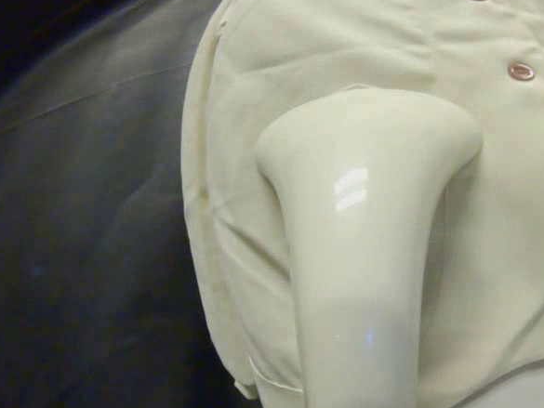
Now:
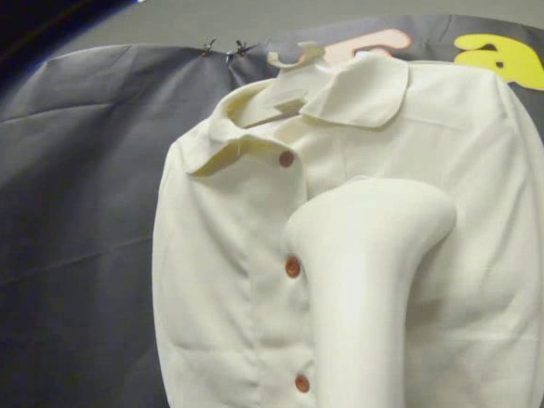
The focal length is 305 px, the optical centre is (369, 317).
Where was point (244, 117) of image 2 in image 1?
out of view
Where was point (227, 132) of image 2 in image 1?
out of view
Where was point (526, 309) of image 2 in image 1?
moved
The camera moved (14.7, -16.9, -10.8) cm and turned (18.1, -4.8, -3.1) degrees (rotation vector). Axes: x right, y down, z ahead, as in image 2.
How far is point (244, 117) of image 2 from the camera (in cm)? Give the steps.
Same point in image 1: out of view, so can't triangulate
Depth by eye ≈ 22.1 cm
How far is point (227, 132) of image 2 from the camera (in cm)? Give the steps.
Same point in image 1: out of view, so can't triangulate
Depth by eye ≈ 20.0 cm
